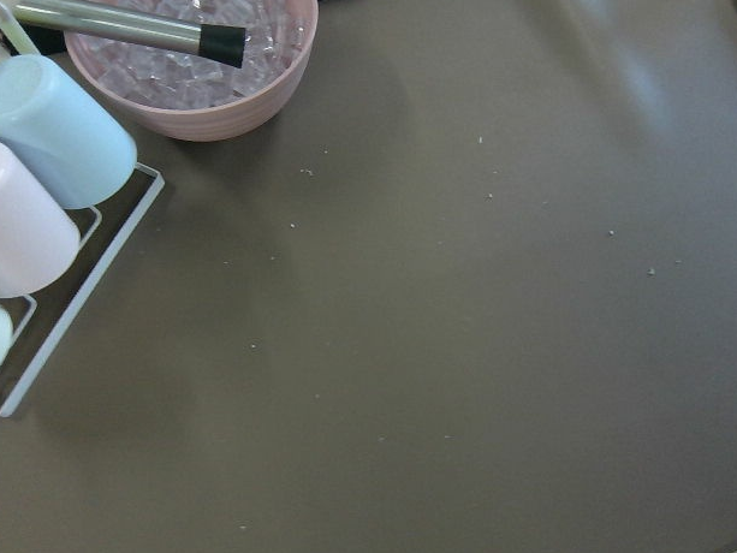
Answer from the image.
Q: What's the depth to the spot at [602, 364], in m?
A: 0.462 m.
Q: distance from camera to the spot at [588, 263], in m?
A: 0.493 m.
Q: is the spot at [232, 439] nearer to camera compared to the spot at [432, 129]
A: Yes.
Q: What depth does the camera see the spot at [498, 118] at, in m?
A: 0.541 m.
